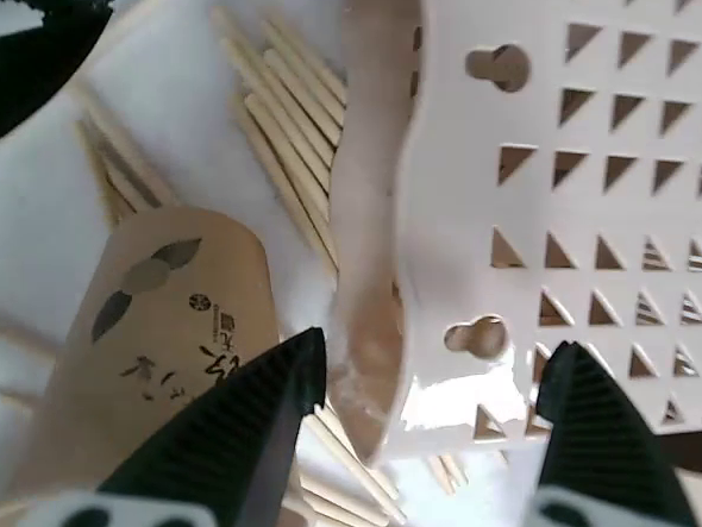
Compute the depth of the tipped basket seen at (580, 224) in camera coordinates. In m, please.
Looks like 0.150 metres.
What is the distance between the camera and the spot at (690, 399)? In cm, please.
About 16.6 centimetres from the camera.
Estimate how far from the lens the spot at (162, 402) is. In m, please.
Maybe 0.114 metres.
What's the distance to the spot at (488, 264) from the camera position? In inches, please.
5.7 inches, roughly.
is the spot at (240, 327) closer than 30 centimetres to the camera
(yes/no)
Yes.
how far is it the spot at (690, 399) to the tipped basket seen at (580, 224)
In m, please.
The distance is about 0.069 metres.
